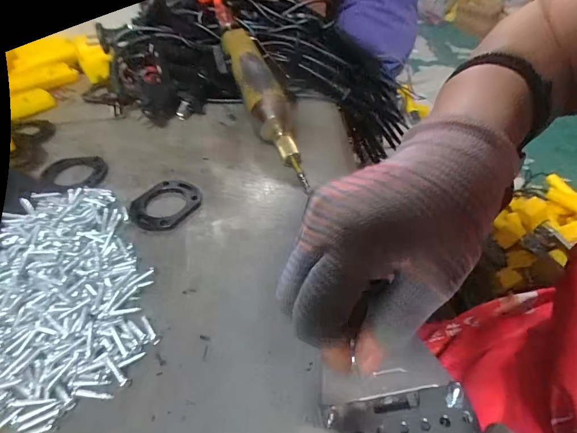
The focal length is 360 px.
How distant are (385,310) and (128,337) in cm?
15.6

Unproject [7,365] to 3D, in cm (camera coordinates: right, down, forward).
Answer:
(-16.2, 8.6, 20.8)

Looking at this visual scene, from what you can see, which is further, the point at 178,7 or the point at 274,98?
the point at 178,7

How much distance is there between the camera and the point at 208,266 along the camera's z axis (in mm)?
267

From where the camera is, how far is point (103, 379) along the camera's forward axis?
0.20 meters

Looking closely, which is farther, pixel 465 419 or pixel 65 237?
pixel 65 237

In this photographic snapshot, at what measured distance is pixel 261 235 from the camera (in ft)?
0.95

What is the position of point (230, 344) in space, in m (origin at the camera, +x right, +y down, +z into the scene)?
(-0.036, 0.079, 0.222)

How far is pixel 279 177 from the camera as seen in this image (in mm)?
338

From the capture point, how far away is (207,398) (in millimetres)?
200

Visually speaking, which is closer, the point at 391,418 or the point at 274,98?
the point at 391,418

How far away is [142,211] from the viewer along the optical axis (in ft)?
1.00

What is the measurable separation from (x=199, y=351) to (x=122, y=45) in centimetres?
36.3

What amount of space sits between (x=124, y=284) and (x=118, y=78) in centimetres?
27.2

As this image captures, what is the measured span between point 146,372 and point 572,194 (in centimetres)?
124.8

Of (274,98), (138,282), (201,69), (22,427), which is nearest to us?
(22,427)

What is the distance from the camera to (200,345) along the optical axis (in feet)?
0.73

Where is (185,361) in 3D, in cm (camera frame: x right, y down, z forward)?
(-6.1, 8.6, 21.5)

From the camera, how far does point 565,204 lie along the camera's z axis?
1059 mm

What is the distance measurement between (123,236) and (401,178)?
0.717ft

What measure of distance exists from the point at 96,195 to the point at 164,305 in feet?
0.44

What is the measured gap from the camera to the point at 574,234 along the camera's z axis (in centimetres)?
95.2

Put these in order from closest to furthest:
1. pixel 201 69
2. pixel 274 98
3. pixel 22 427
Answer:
pixel 22 427 → pixel 274 98 → pixel 201 69
